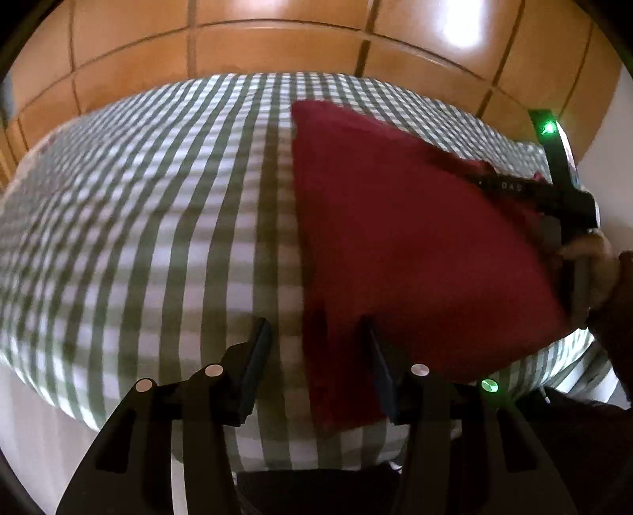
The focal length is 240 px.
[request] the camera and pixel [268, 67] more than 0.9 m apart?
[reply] no
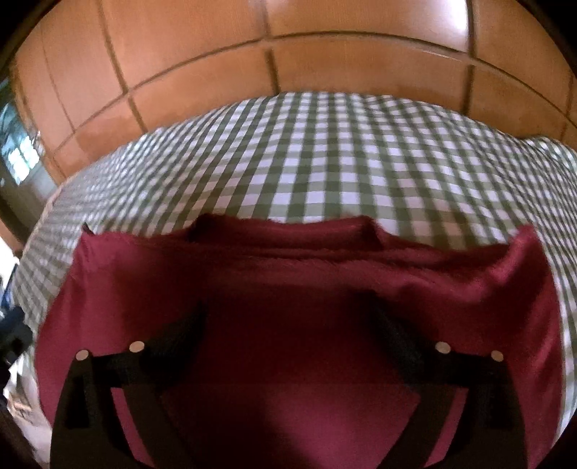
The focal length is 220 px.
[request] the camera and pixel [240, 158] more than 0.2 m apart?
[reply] yes
